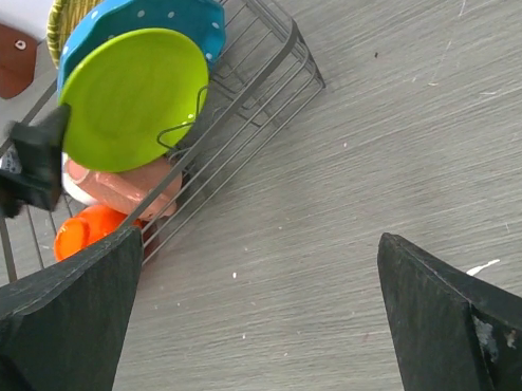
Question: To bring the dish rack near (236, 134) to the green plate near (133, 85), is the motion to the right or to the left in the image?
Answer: Left

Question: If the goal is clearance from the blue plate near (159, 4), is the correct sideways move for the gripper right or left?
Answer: Right

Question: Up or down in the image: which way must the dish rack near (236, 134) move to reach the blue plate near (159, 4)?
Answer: Up

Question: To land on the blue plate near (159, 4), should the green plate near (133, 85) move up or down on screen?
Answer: Up

